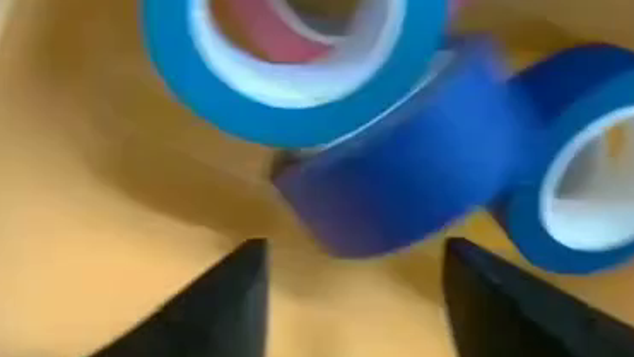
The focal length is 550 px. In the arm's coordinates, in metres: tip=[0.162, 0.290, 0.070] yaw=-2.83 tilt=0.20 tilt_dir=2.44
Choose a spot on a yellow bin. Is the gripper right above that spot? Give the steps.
Yellow bin: pixel (96, 214)
Going straight down, the gripper lands at: (348, 204)
Gap right in the image ≈ -0.064 m
Gap up in the image ≈ -0.015 m
Image right, in the arm's axes = (cos(yaw), sin(yaw)) = (cos(-2.83), sin(-2.83)) = (-0.952, -0.307)
Image up, in the arm's axes = (-sin(yaw), cos(yaw)) = (0.307, -0.952)
Move = gap right × image right + gap up × image up = -0.064 × (-0.952, -0.307) + (-0.015) × (0.307, -0.952) = (0.056, 0.034) m
Goal = tip + move = (0.162, 0.290) + (0.056, 0.034) = (0.218, 0.324) m
Length of the move = √(0.056² + 0.034²) = 0.066 m
Lined up (within 0.02 m)? 0.066 ≥ 0.02, so no
